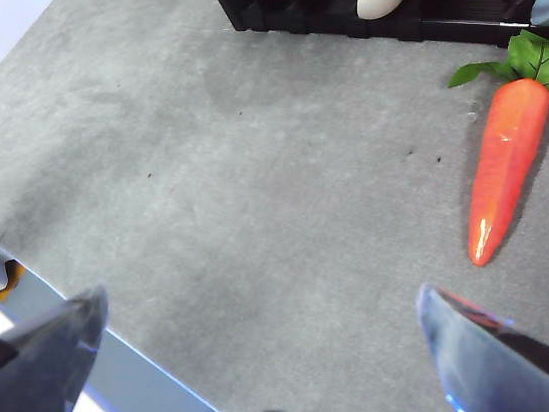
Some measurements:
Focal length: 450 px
How far is the carrot at (509,166) in front of your fingers, counting only the gripper's forward direction in cm? Return JSON. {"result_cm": 18.7}
Which way must you shift to be aligned with the carrot at (509,166): left or right? Return JSON. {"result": "right"}
